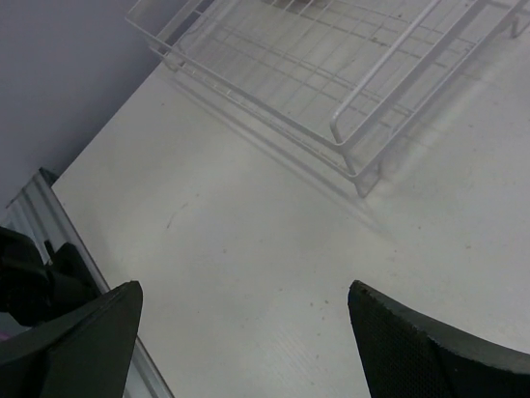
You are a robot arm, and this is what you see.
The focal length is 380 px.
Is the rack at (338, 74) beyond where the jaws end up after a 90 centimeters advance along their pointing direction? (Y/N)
N
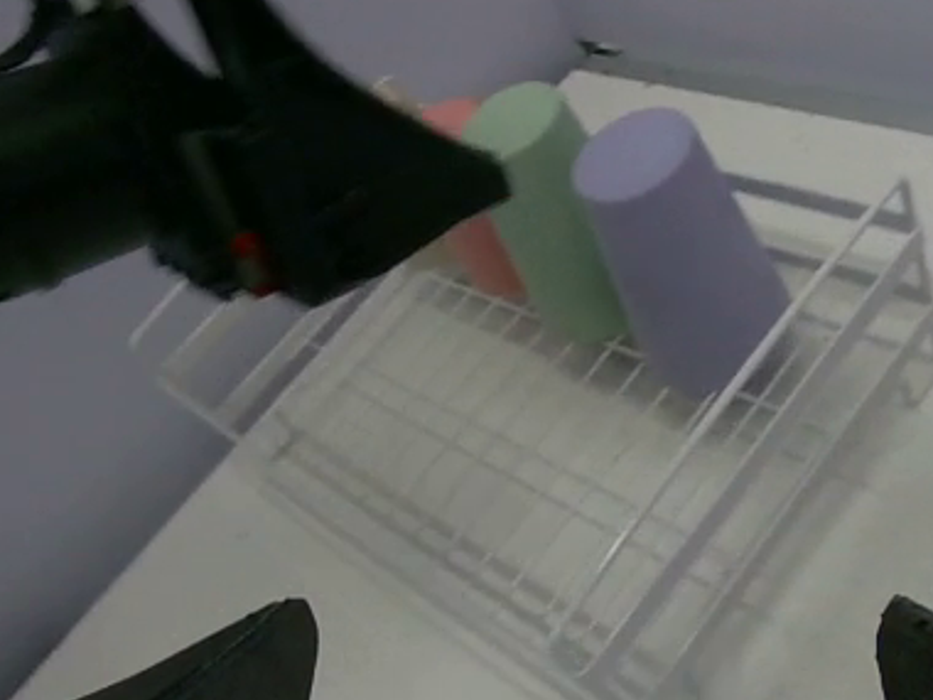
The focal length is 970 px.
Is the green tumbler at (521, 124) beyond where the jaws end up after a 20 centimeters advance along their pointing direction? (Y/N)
Y
